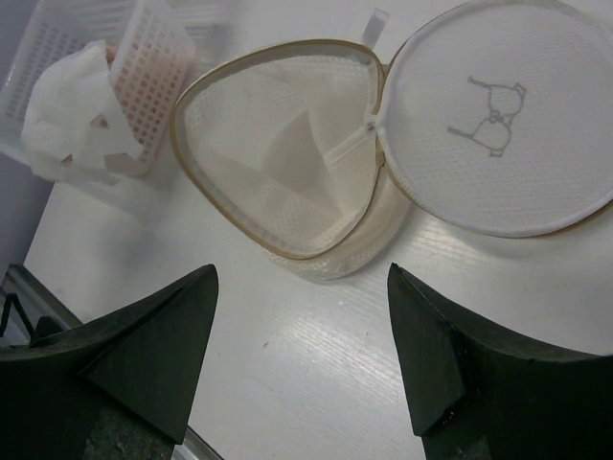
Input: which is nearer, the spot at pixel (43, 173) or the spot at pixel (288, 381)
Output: spot at pixel (288, 381)
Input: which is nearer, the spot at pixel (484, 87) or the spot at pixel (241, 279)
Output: spot at pixel (484, 87)
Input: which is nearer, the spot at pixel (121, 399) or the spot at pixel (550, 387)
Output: spot at pixel (550, 387)
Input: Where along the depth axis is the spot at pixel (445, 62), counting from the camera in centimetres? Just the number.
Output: 24.8
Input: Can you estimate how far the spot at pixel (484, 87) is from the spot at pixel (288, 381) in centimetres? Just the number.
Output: 27.0
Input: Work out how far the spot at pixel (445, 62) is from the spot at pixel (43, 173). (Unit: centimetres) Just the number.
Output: 42.4
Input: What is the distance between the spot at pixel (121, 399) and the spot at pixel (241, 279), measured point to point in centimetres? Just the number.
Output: 29.7
